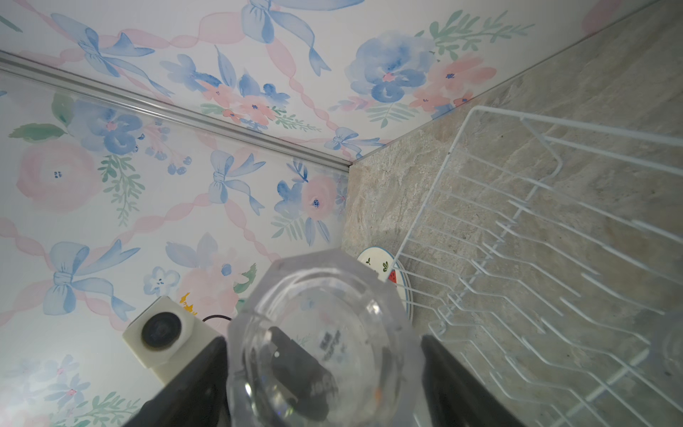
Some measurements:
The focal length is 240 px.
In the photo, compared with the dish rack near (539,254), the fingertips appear lower.
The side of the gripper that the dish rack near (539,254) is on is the right.
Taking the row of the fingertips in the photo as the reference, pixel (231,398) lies below it.
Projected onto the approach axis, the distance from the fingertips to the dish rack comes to 0.180 metres.
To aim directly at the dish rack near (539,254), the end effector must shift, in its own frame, down.
